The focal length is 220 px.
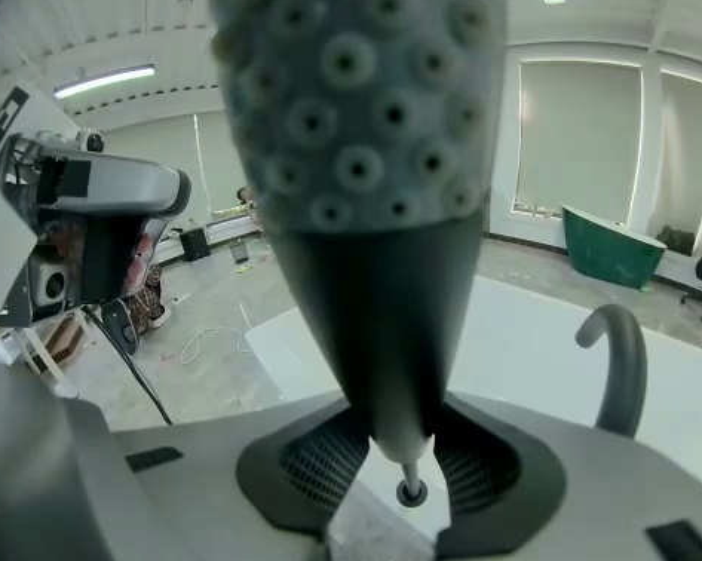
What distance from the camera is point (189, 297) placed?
8.100ft

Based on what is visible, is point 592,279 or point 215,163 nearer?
point 592,279

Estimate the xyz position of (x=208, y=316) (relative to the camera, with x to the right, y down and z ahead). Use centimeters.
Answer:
(-135.8, 33.7, 201.6)

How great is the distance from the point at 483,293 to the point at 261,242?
418.4cm

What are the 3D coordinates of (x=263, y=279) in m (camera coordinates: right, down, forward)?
(-1.039, -0.008, 2.650)

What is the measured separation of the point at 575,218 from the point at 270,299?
3.36 metres

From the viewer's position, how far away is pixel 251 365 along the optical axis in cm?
140.0

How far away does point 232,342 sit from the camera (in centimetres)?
164.4

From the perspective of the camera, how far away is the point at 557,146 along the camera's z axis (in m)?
1.97

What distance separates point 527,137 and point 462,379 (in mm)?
3501

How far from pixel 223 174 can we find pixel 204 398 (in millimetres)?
4784

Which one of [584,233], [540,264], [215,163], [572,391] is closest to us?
[572,391]

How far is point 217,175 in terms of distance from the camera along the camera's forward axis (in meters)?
4.38

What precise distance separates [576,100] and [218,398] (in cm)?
474.9

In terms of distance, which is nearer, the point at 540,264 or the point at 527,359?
the point at 527,359

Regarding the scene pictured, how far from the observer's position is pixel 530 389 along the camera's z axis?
0.67 metres

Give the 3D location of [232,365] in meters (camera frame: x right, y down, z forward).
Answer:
(-0.807, 0.559, 1.415)

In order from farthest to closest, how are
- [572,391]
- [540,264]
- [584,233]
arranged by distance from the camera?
1. [540,264]
2. [584,233]
3. [572,391]

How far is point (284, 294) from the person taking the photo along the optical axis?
7.416ft

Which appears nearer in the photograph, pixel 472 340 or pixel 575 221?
pixel 472 340

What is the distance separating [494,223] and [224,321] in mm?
3809

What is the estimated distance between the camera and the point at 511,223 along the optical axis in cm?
283.2

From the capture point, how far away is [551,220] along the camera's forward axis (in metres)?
2.31
